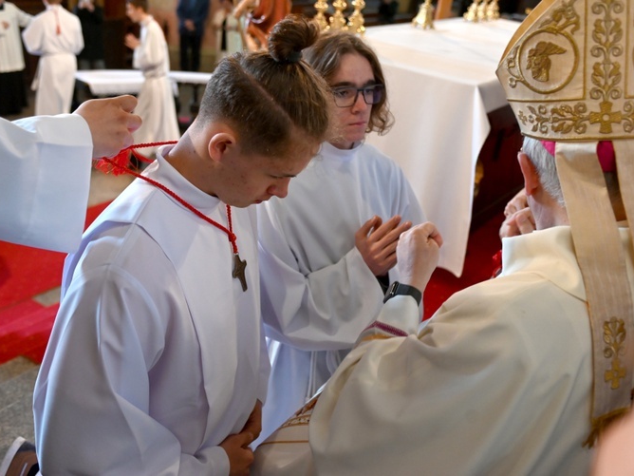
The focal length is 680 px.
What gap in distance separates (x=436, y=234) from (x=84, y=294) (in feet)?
3.26

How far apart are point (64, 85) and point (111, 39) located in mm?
2691

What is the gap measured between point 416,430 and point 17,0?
10.00m

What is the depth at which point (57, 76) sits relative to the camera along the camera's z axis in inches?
296

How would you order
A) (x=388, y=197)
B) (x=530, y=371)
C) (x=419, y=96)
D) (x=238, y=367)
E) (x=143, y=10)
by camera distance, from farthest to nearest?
(x=143, y=10), (x=419, y=96), (x=388, y=197), (x=238, y=367), (x=530, y=371)

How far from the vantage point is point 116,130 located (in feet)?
5.23

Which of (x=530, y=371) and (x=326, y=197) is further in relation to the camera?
(x=326, y=197)

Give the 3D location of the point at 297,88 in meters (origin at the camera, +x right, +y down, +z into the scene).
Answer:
(-0.04, -0.33, 1.52)

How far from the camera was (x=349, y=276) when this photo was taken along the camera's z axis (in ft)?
7.31

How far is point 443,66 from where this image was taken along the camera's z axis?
4393 mm

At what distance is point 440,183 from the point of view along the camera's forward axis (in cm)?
430

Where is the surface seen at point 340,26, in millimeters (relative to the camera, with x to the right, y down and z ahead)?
(152, -1384, 4426)

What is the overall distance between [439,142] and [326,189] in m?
2.04

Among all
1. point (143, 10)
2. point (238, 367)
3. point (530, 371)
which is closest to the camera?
point (530, 371)

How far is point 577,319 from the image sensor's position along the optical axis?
1375 millimetres

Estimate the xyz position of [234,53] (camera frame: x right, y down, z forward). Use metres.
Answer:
(-0.19, -0.43, 1.58)

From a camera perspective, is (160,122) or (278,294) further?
(160,122)

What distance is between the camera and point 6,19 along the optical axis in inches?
310

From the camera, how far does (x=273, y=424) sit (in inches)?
98.3

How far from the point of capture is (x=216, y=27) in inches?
383

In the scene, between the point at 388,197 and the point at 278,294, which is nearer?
the point at 278,294

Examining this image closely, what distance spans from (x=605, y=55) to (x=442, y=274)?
327 cm

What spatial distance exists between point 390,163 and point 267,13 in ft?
5.79
